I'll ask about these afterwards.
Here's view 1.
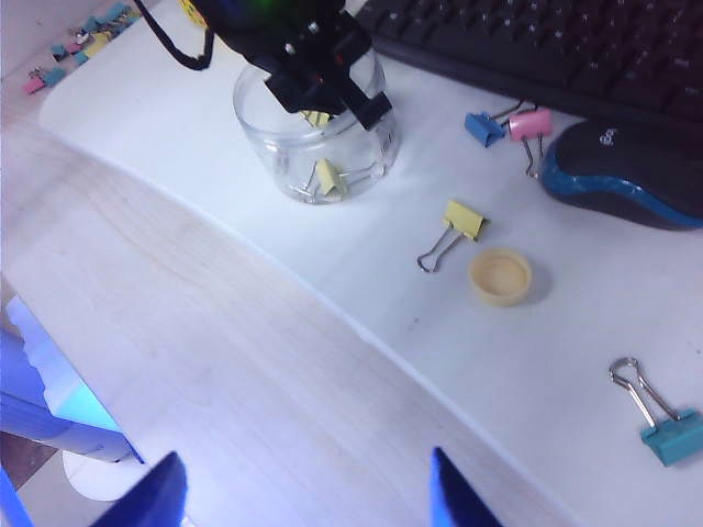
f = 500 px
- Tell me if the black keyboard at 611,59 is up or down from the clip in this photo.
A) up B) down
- A)
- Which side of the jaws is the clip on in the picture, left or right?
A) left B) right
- B)
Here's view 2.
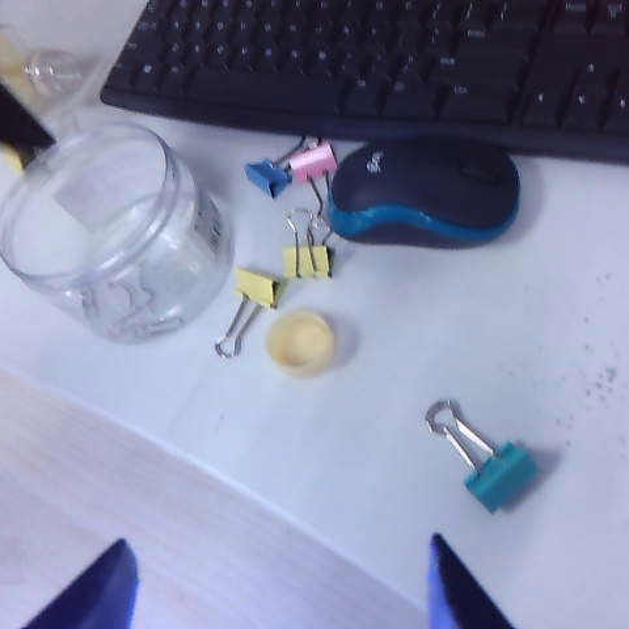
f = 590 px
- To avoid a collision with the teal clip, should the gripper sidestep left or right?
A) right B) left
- B)
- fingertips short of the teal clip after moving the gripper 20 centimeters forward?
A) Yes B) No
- B)
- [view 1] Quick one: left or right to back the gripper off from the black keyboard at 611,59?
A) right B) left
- B)
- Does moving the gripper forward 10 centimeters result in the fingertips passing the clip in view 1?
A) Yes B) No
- B)
